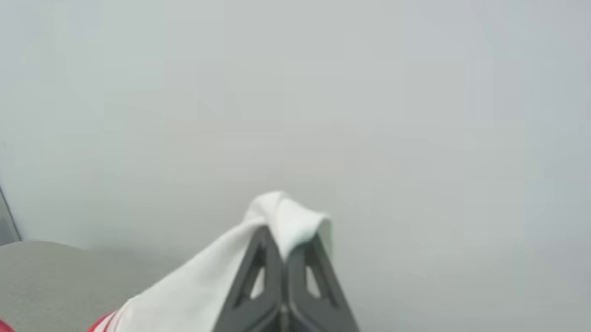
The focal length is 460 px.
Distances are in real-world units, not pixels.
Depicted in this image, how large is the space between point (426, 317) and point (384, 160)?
0.238 metres

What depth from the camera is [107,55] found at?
0.757 metres

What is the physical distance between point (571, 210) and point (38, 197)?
1049 millimetres

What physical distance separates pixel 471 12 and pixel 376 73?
0.118 m

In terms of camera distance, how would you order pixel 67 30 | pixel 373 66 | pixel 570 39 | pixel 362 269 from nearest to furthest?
pixel 570 39 < pixel 373 66 < pixel 362 269 < pixel 67 30

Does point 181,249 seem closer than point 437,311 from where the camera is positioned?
No

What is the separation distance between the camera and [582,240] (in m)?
0.504

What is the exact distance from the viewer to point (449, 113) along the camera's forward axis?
0.528 metres

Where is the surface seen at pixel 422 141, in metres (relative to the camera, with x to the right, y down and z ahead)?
(0.149, -0.029, 0.553)

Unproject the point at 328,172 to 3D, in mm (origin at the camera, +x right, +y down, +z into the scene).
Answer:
(44, 9, 628)

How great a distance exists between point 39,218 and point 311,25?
2.816 feet

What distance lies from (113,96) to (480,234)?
2.024 ft

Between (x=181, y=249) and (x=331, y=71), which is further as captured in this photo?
(x=181, y=249)

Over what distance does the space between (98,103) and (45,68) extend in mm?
138

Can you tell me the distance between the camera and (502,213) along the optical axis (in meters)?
0.535

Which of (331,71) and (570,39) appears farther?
(331,71)

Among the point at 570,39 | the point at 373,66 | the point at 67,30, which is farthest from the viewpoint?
the point at 67,30

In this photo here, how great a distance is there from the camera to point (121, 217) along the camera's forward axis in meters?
0.899

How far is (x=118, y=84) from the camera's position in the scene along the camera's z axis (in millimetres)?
768

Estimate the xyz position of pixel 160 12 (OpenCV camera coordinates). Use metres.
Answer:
(-0.196, -0.221, 0.677)

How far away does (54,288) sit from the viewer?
65.1 cm

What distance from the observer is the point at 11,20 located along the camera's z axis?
33.22 inches

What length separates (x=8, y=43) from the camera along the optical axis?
0.871 m
